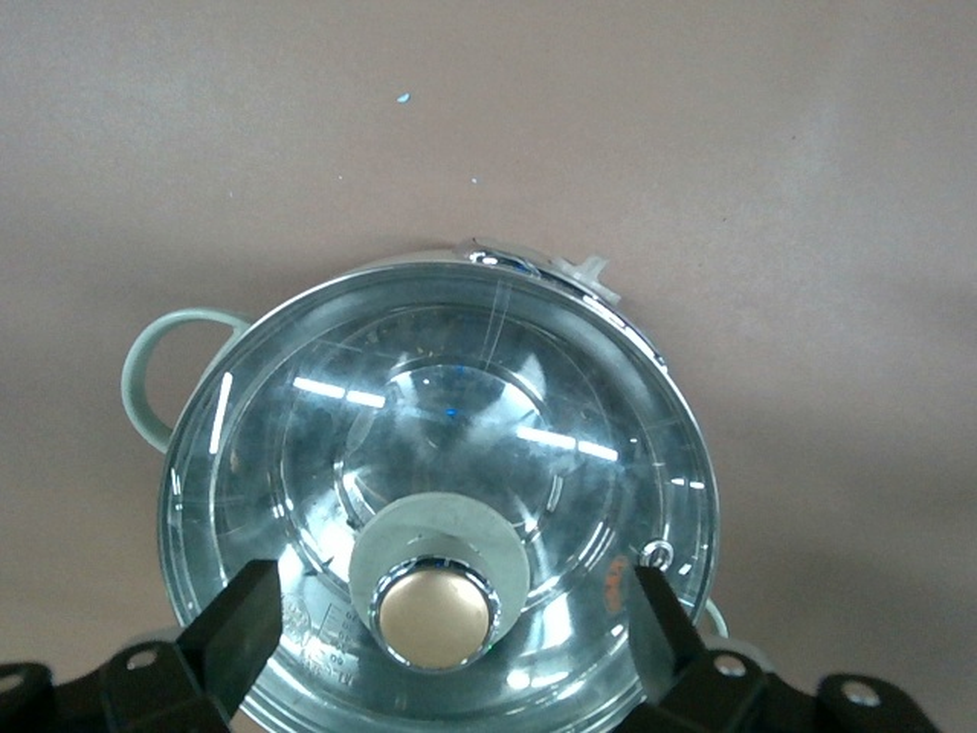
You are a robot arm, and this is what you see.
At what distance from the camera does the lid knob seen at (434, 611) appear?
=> 19.8 cm
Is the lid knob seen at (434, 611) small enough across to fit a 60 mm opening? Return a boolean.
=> True
